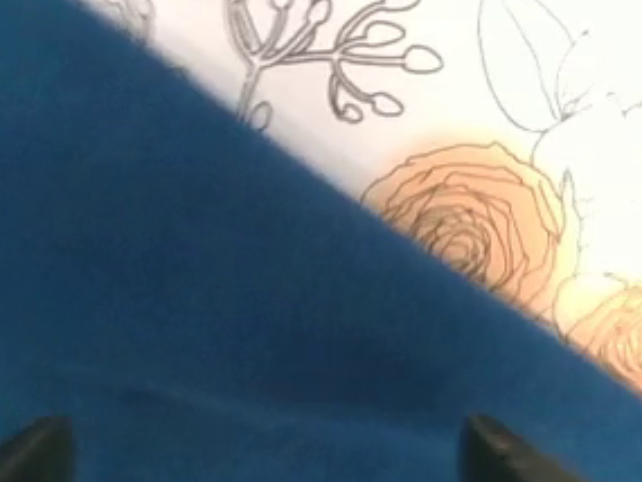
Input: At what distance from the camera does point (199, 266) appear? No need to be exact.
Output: 15cm.
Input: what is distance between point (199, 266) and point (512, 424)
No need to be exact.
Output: 7cm.
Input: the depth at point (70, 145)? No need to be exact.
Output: 14cm.
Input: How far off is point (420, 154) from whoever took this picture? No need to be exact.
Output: 15cm.
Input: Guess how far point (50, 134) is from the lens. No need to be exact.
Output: 14cm.
